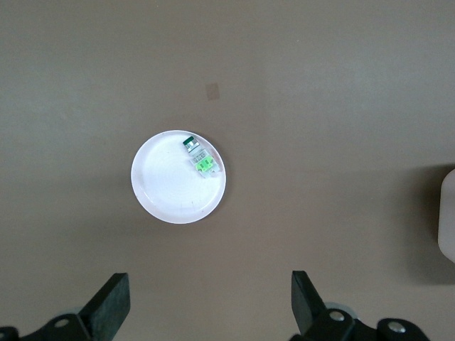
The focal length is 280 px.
The white plate seen at [171, 190] has a width of 18.6 centimetres.
